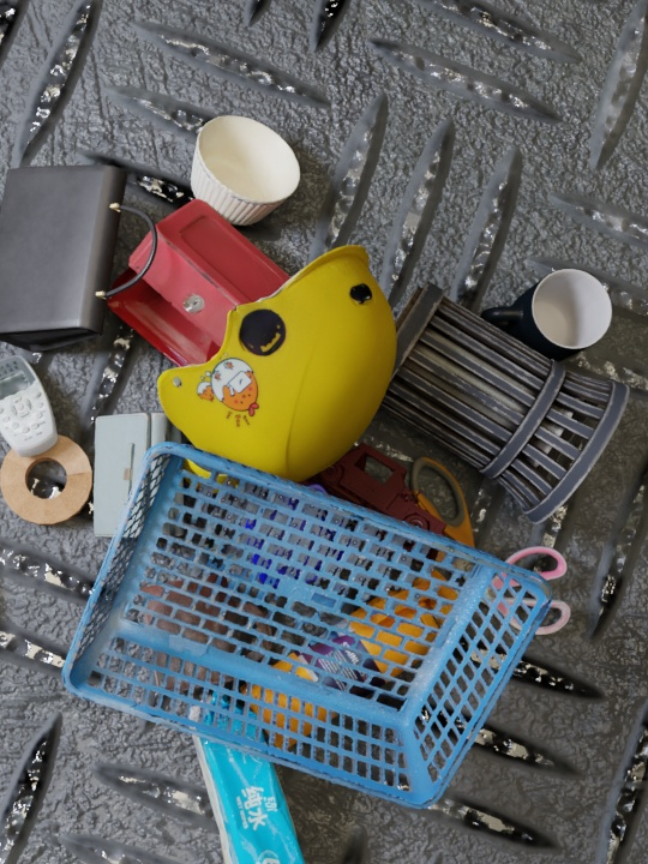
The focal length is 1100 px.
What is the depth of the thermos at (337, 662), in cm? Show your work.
Opposite edges: (261, 721), (456, 589)
Physical size across the line of sight ≈ 23.4 cm
Size in the image = √((456 - 261)² + (721 - 589)²) = 235 px
Depth = focal length × physical size / size in the image = 1100 × 23.4 / 235 = 109.5 cm
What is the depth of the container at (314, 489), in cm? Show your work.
Opposite edges: (326, 490), (272, 585)
Physical size across the line of sight ≈ 10.9 cm
Size in the image = √((326 - 272)² + (585 - 490)²) = 109 px
Depth = focal length × physical size / size in the image = 1100 × 10.9 / 109 = 110.0 cm
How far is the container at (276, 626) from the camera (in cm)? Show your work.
Opposite edges: (103, 558), (499, 700)
Physical size across the line of sight ≈ 37.2 cm
Size in the image = √((499 - 103)² + (700 - 558)²) = 421 px
Depth = focal length × physical size / size in the image = 1100 × 37.2 / 421 = 97.2 cm
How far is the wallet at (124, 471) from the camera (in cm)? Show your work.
Opposite edges: (109, 415), (109, 537)
Physical size across the line of sight ≈ 12.3 cm
Size in the image = 537 - 415 = 122 px
Depth = focal length × physical size / size in the image = 1100 × 12.3 / 122 = 110.9 cm
